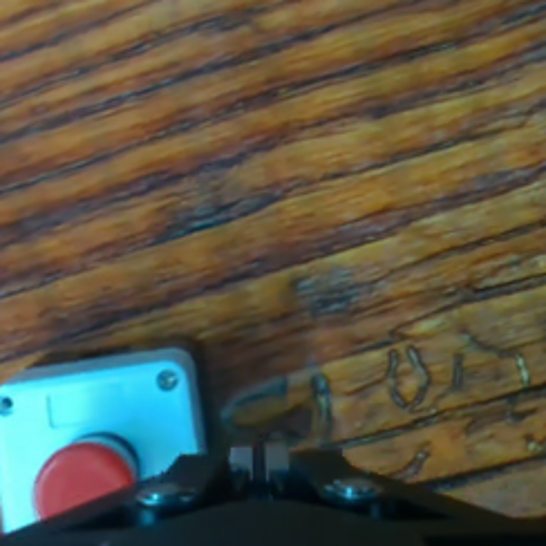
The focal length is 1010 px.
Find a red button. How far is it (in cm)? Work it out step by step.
Location: (88, 473)
Opposite edges: (35, 490), (123, 456)
Span in pixels = √((123 − 35)² + (490 − 456)²) = 94 px
Real span ≈ 3.0 cm
Distance from the camera = focal length × real span ÷ span in pixels = 1010 × 3.0 ÷ 94 = 32.2 cm
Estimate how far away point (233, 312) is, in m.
0.426
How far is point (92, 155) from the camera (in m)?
0.426
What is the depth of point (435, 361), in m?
0.425
